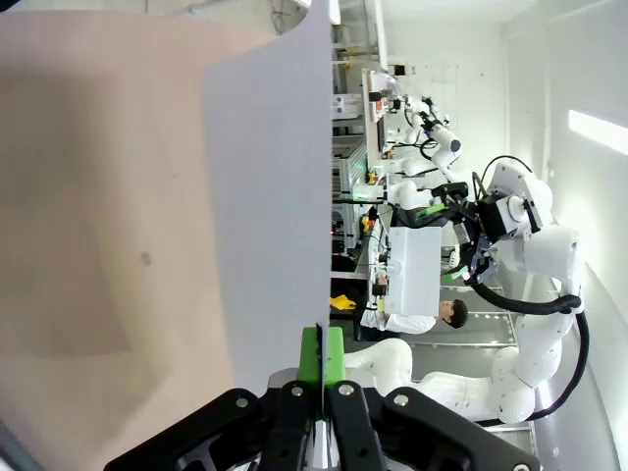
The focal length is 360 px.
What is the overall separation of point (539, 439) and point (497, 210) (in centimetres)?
344.6

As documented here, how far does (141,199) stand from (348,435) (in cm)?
29.8

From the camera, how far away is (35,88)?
0.183m

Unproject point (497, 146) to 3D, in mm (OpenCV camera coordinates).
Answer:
(2655, -1330, 4520)

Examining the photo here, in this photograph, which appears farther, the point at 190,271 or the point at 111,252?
the point at 190,271

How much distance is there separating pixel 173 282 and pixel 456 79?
4.967 metres

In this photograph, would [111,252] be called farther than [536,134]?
No

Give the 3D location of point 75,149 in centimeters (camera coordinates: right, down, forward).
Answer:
(-18.6, -7.0, 22.9)

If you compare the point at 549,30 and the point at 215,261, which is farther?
the point at 549,30

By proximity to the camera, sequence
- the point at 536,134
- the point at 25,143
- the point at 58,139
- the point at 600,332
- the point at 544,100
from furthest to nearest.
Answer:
the point at 536,134 → the point at 544,100 → the point at 600,332 → the point at 58,139 → the point at 25,143

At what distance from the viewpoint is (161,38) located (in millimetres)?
308

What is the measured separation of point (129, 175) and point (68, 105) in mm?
91

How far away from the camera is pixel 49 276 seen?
8.36 inches

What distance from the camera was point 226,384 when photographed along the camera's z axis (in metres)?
0.470

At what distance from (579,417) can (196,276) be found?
9.899 feet

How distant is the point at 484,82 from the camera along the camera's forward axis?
4.182m

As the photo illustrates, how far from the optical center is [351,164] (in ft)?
7.077

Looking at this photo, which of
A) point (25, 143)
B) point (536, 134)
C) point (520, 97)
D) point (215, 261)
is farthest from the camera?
point (520, 97)

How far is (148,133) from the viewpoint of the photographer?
0.311 meters

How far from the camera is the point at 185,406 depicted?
0.377 metres

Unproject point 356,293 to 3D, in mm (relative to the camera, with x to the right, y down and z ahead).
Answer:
(333, 410, 2633)

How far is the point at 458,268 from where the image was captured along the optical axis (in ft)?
1.502

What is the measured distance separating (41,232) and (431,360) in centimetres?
434.9
